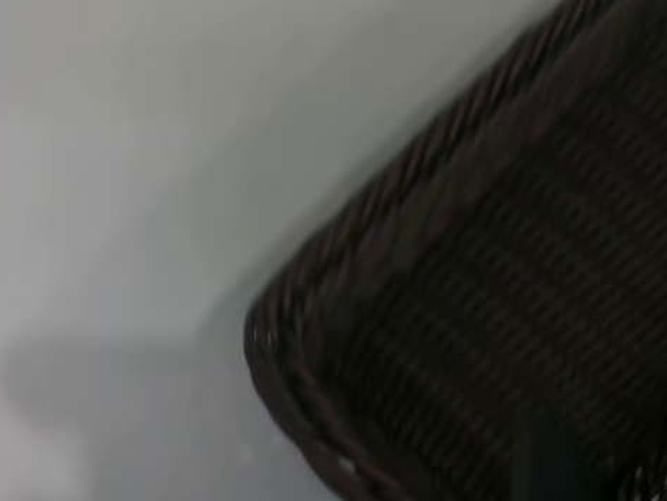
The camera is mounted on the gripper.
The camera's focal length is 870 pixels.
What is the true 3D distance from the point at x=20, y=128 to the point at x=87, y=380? approx. 0.104 m
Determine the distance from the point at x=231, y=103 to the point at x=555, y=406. approx. 0.188 m
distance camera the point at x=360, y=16 approx. 0.394 m
